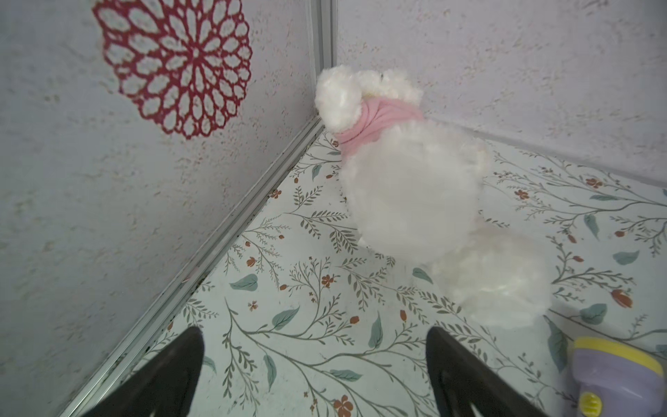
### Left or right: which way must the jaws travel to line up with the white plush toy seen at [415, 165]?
Right

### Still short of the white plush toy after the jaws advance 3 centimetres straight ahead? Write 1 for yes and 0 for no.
1

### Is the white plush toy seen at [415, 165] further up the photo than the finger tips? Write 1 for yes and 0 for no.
1

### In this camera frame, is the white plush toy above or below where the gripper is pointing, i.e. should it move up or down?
Up

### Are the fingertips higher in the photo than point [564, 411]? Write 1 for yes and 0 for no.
1

